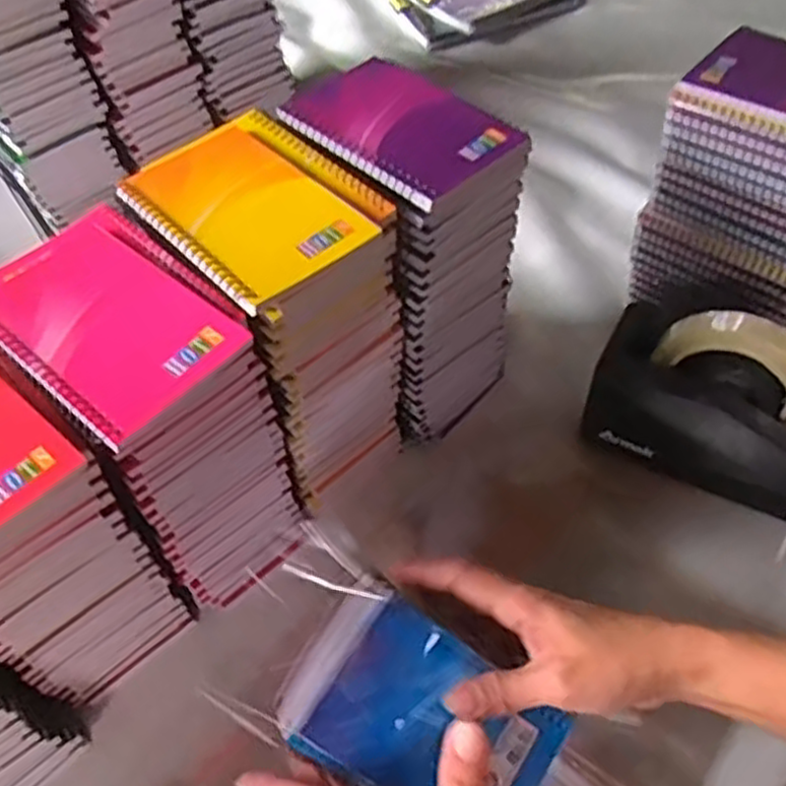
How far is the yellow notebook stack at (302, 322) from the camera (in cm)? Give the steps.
Opposite edges: (204, 134), (397, 445)
Physical size ≈ 23.9 cm
Size in pixels = √((397 − 204)² + (445 − 134)²) = 366 px
Focal length ≈ 750 px
Depth = focal length × physical size / size in pixels = 750 × 23.9 / 366 = 49.0 cm
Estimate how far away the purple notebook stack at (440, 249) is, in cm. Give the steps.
Opposite edges: (311, 79), (448, 430)
Physical size ≈ 26.0 cm
Size in pixels = √((448 − 311)² + (430 − 79)²) = 377 px
Depth = focal length × physical size / size in pixels = 750 × 26.0 / 377 = 51.7 cm
